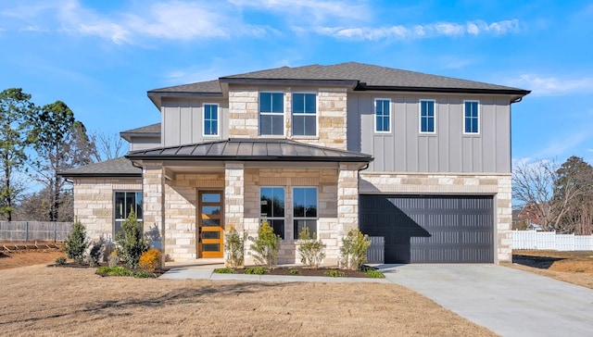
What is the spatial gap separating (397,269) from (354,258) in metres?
1.99

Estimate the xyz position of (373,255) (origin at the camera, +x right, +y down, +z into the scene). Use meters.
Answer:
(2.56, 2.90, 17.59)

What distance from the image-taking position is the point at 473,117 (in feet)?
60.2

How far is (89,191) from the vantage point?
63.3 ft

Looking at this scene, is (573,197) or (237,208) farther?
(573,197)

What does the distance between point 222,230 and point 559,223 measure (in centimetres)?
3200

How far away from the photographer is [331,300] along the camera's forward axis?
10414 mm

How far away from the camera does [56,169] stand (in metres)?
41.3

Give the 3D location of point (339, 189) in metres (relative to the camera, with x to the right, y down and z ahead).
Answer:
(1.26, 0.61, 15.54)

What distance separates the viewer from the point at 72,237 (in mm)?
16641

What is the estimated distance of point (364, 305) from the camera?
9.86 metres

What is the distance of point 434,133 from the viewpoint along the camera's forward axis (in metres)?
18.2

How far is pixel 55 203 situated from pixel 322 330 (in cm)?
3838

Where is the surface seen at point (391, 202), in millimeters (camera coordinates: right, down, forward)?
(3205, 1141, 17953)

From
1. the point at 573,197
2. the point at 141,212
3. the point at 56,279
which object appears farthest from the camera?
the point at 573,197

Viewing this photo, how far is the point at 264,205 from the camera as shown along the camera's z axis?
1709 cm

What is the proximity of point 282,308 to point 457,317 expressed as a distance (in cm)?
303

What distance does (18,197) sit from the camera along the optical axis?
41375 millimetres

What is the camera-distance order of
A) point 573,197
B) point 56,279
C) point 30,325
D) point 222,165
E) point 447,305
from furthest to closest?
point 573,197 → point 222,165 → point 56,279 → point 447,305 → point 30,325

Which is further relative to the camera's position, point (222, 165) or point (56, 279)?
point (222, 165)

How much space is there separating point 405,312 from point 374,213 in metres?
8.66

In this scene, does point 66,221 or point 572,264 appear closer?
point 572,264

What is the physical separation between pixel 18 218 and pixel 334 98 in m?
35.4
